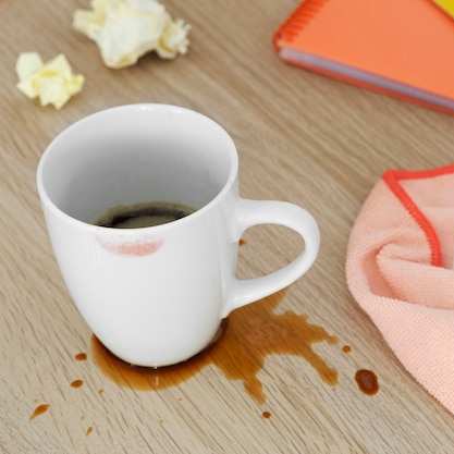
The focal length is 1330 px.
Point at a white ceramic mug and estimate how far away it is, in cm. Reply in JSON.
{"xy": [161, 259], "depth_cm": 53.4}
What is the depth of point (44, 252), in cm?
64.1
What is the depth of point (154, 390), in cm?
58.8
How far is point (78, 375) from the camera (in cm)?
59.2
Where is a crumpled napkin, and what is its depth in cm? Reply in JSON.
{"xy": [47, 78], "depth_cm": 72.0}
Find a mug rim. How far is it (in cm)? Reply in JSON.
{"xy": [112, 111], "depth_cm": 56.9}
